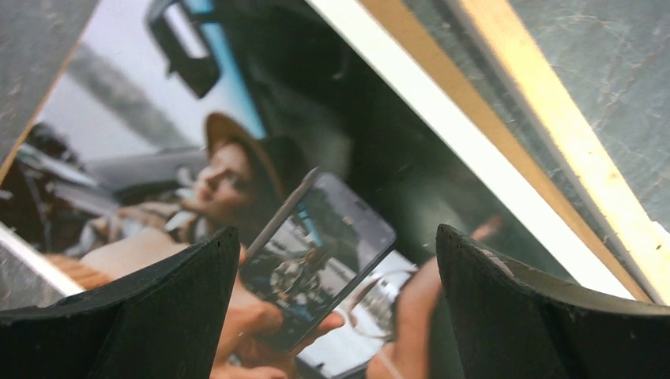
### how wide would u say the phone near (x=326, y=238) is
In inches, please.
2.8 inches

